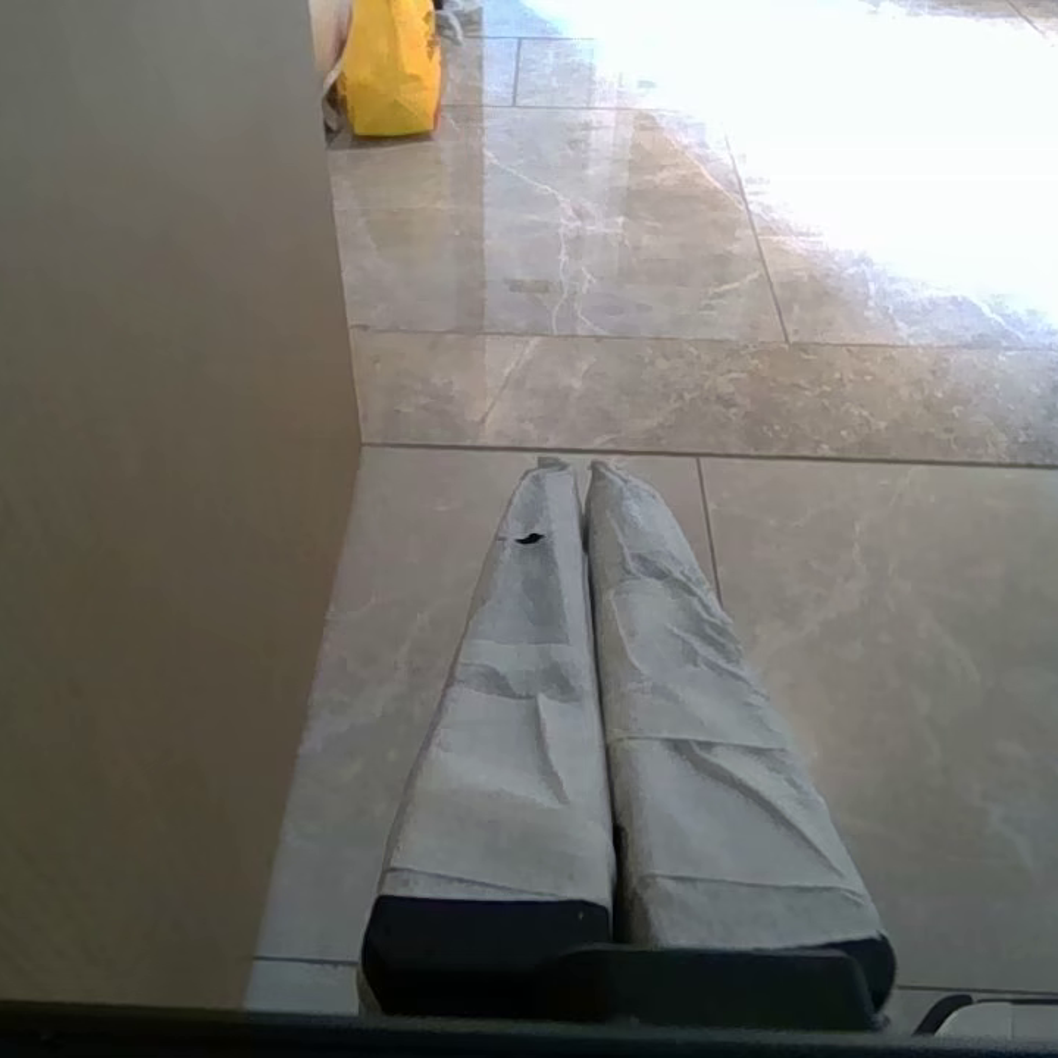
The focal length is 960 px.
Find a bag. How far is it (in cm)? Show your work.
Location: (393, 49)
Endpoints: (343, 68), (441, 68)
Apparent size = 441 - 343 = 98 px
Actual size ~ 18.0 cm
Distance = focal length * actual size / apparent size = 960 * 18.0 / 98 = 176.3 cm
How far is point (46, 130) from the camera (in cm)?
37.8
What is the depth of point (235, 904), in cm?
67.4
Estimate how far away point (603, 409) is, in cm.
120.4
